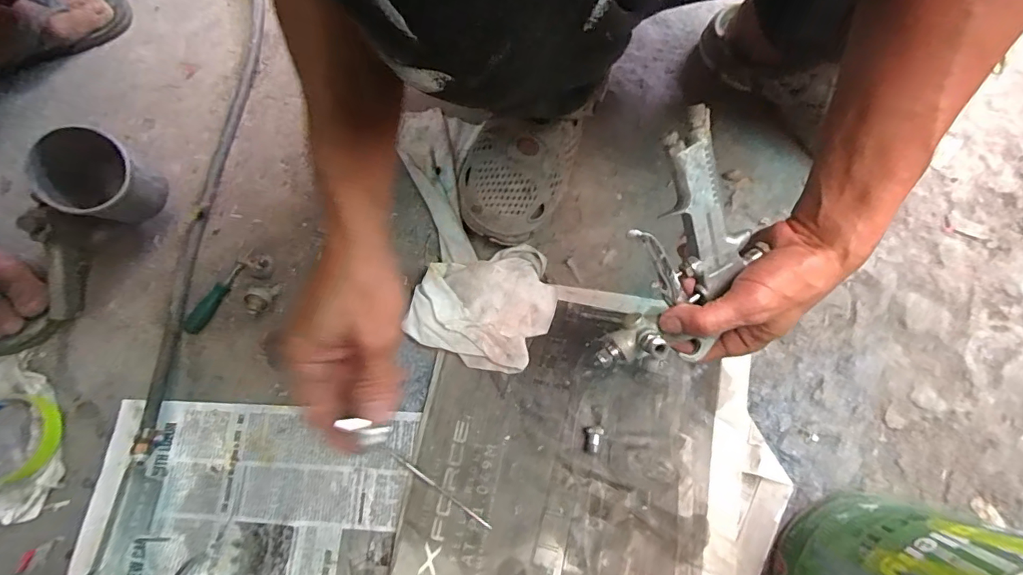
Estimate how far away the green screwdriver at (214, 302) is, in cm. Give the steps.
Edges: (246, 263), (184, 331)
Physical size across the view ≈ 10.0 cm
Apparent size = sqrt((246 - 184)^2 + (331 - 263)^2) = 92 px
Focal length ≈ 460 px
Depth = focal length * physical size / apparent size = 460 * 10.0 / 92 = 50.0 cm
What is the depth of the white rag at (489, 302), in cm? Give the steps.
Edges: (407, 311), (555, 311)
Physical size across the view ≈ 15.2 cm
Apparent size = 555 - 407 = 148 px
Depth = focal length * physical size / apparent size = 460 * 15.2 / 148 = 47.2 cm
